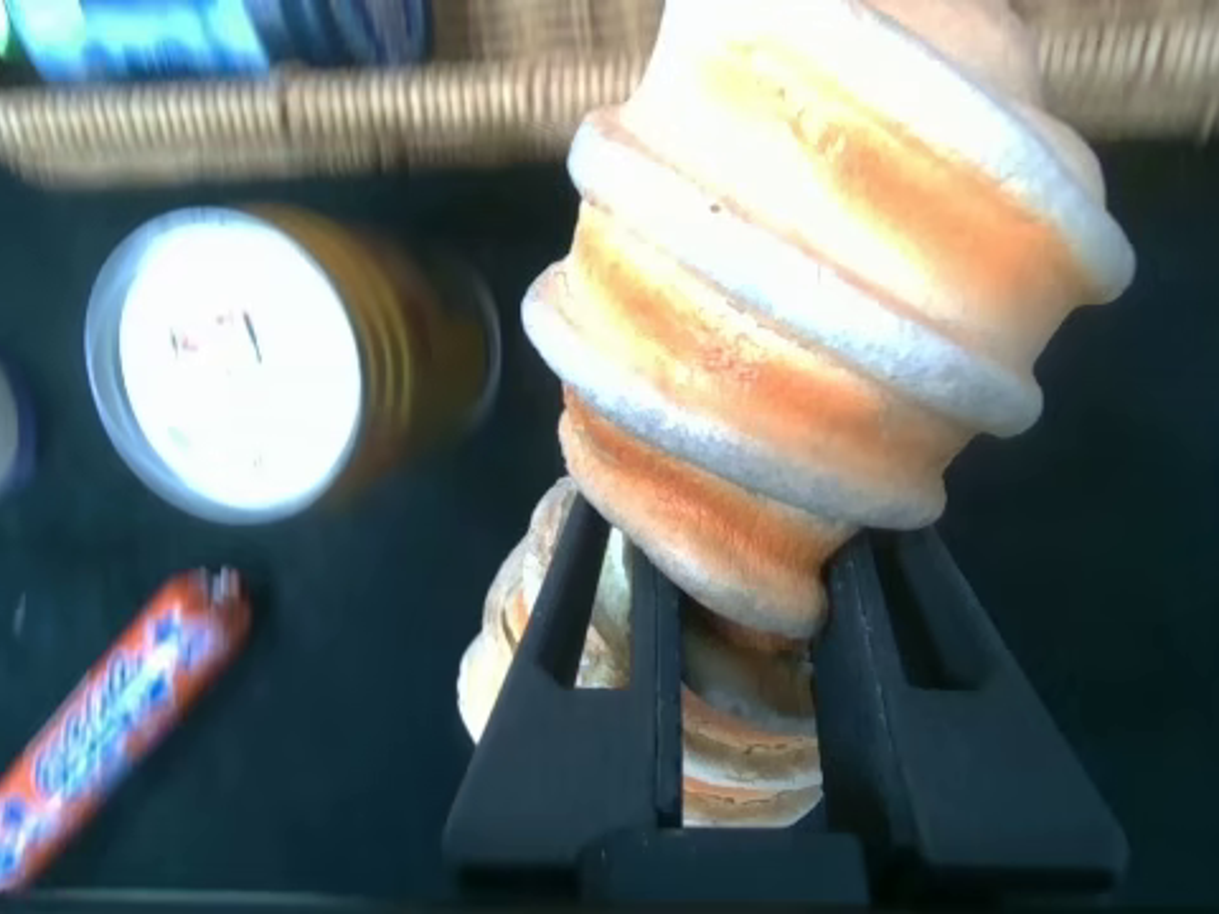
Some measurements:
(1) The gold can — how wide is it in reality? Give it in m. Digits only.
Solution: 0.064
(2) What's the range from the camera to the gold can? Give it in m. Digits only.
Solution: 0.167
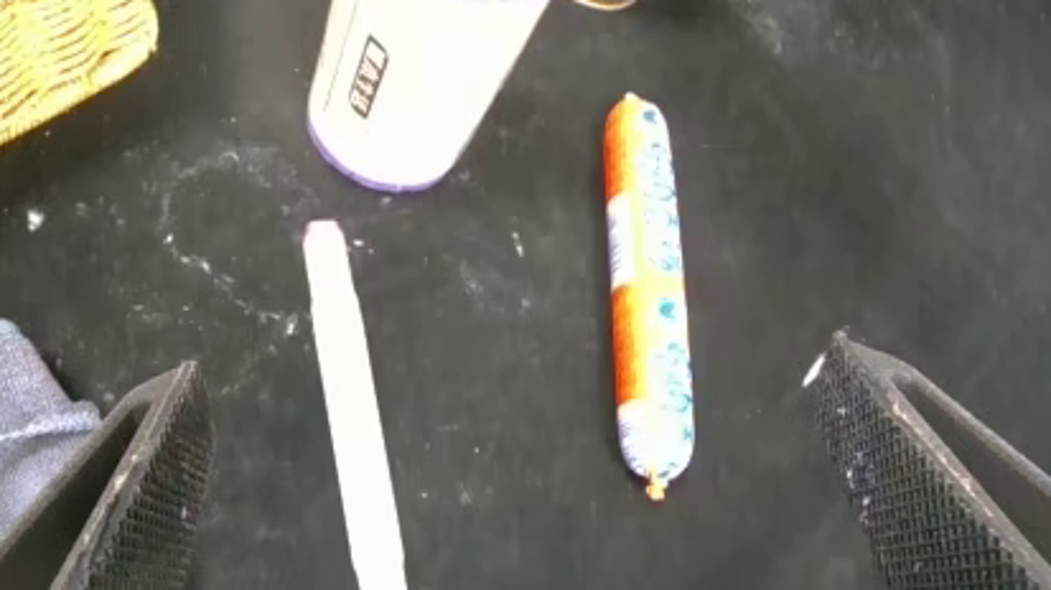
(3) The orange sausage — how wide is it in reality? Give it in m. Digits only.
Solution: 0.029
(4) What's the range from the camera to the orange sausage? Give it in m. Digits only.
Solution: 0.319
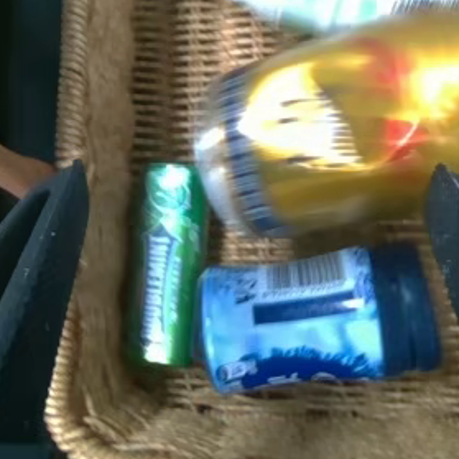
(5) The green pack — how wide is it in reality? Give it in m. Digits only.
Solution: 0.030
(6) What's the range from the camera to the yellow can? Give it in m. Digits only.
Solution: 0.166
